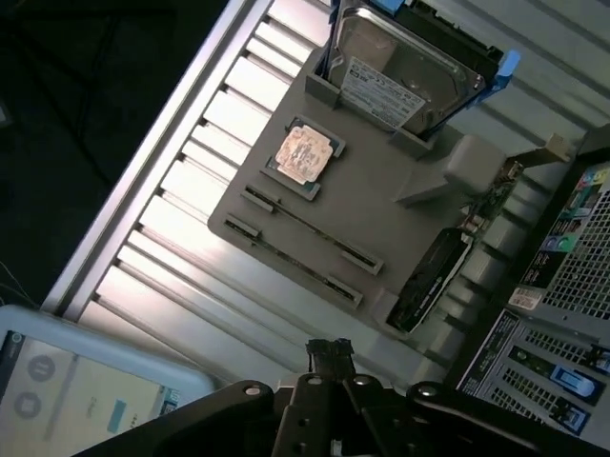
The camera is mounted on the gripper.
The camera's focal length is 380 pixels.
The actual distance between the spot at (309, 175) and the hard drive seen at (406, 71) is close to 13 centimetres.
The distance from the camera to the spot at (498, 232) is 37 centimetres.
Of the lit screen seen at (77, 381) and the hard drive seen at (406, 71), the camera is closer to the hard drive.
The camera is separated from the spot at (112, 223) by 36 centimetres.
